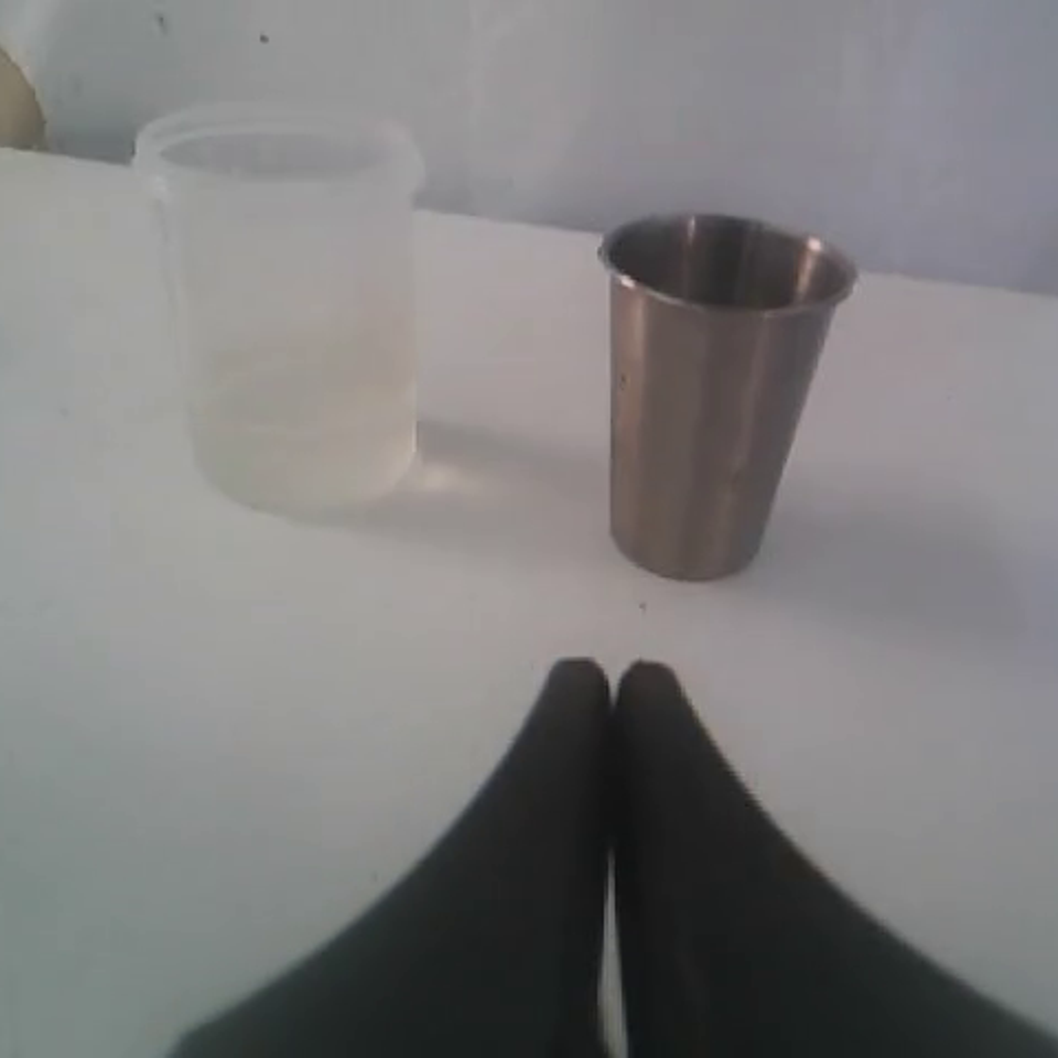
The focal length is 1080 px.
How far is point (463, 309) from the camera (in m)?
0.627
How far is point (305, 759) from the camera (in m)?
0.333
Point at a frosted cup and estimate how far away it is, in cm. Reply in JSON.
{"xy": [283, 203], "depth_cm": 36.9}
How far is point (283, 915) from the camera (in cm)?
28.7
